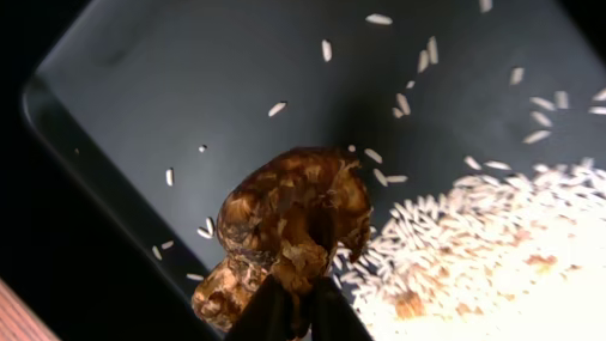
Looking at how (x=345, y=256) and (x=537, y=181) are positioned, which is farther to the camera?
(x=345, y=256)

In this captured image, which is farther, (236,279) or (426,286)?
(426,286)

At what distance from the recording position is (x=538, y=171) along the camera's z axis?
117mm

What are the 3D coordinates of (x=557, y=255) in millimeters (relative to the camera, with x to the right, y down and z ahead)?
(80, 27, 122)

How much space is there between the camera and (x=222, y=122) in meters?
0.133

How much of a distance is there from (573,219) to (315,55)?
0.093 meters

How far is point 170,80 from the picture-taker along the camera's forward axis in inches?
5.20

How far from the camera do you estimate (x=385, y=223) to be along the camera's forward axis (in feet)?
0.431

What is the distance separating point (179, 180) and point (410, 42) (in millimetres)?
93

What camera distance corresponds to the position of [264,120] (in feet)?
0.425

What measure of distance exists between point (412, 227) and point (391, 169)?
0.021 metres

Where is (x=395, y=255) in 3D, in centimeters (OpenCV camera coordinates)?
(3.2, 2.9, 13.4)

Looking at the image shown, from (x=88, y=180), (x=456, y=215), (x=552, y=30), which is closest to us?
(x=552, y=30)

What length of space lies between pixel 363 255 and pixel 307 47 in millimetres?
73

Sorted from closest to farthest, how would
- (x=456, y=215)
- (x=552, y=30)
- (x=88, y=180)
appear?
(x=552, y=30), (x=456, y=215), (x=88, y=180)

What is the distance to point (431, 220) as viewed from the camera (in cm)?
12.7

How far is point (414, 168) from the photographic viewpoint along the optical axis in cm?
12.4

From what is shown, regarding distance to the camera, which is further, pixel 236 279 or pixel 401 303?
pixel 401 303

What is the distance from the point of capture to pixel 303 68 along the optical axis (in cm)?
12.1

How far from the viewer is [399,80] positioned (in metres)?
0.117

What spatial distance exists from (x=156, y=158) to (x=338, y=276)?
7.9 centimetres

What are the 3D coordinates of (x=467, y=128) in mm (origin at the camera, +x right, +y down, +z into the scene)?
(50, -13, 117)
